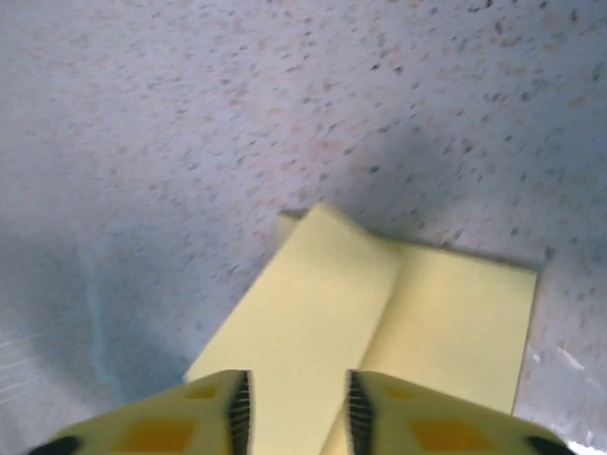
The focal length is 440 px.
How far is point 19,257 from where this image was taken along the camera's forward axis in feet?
1.28

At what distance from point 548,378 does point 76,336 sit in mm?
318

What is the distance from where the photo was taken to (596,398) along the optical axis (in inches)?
4.33

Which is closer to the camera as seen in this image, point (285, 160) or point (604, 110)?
point (604, 110)

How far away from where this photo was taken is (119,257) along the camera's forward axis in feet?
0.86

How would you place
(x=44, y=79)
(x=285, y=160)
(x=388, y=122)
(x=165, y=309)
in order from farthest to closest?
(x=44, y=79) > (x=165, y=309) > (x=285, y=160) > (x=388, y=122)

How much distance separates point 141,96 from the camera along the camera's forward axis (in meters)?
0.23

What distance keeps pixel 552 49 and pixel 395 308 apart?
8.5 centimetres

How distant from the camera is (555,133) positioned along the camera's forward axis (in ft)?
0.36

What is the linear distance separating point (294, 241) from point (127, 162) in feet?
0.46

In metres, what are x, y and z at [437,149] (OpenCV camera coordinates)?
(0.039, -0.023, 0.129)

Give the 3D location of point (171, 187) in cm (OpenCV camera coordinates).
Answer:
(-6.7, -2.0, 21.9)

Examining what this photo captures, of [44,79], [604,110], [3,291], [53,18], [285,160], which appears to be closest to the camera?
[604,110]

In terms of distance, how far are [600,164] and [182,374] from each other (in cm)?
21.0

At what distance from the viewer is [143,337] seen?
25.6cm

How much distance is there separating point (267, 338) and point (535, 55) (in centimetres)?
11.5

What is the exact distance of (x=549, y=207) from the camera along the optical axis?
0.367ft

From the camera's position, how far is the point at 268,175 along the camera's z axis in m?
0.17

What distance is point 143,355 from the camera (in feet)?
0.85

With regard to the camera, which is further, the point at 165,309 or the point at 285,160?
the point at 165,309

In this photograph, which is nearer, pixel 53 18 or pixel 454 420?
pixel 454 420

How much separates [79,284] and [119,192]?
9.8 centimetres

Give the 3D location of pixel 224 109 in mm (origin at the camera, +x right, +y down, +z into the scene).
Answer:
(-34, -50, 187)
